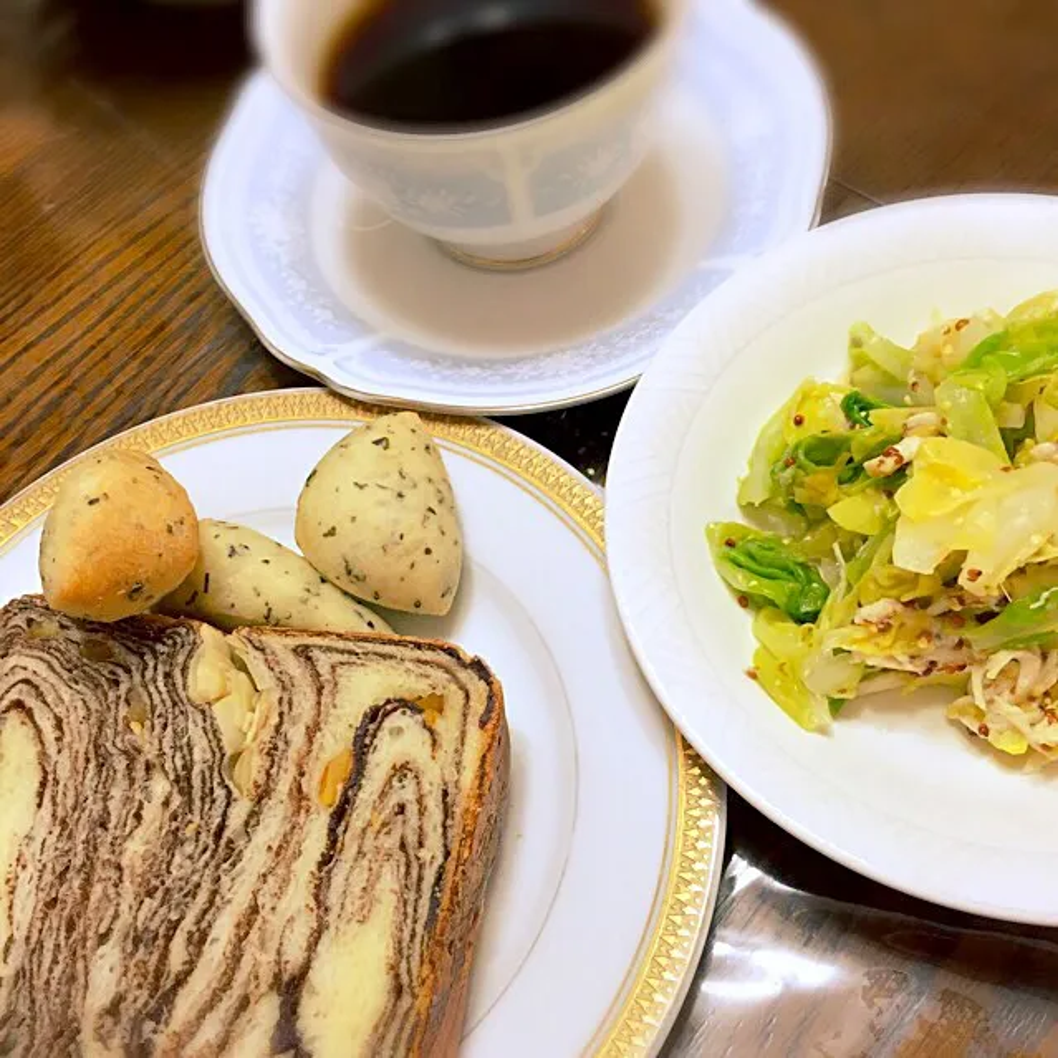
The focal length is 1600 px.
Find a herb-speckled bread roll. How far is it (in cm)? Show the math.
Pixel: (262, 586)
Opposite edges: (194, 568), (391, 629)
Size in pixels = sqrt((391 - 194)^2 + (629 - 568)^2) = 206 px
Real size: about 4.7 cm
Distance from the camera = focal length * real size / size in pixels = 1600 * 4.7 / 206 = 36.5 cm
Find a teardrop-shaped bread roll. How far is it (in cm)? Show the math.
Pixel: (384, 517)
Opposite edges: (360, 428), (411, 611)
Size in pixels = sqrt((411 - 360)^2 + (611 - 428)^2) = 190 px
Real size: about 4.3 cm
Distance from the camera = focal length * real size / size in pixels = 1600 * 4.3 / 190 = 36.2 cm
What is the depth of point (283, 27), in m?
0.38
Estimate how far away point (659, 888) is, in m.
0.33
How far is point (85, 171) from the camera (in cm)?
48.9
